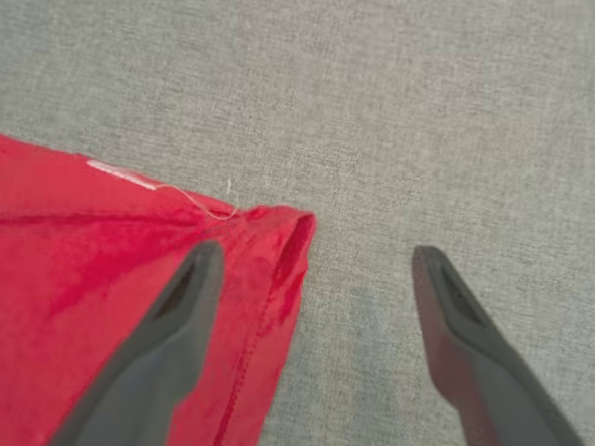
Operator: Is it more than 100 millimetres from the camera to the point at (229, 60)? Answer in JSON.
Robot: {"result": true}
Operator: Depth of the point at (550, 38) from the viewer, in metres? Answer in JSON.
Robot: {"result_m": 0.210}
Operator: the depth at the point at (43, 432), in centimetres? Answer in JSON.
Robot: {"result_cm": 16.7}
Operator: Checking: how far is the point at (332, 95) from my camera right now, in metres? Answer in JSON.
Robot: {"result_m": 0.199}
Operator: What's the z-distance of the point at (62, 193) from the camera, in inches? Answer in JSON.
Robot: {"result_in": 6.9}
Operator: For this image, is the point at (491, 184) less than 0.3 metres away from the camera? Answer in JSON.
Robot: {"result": true}
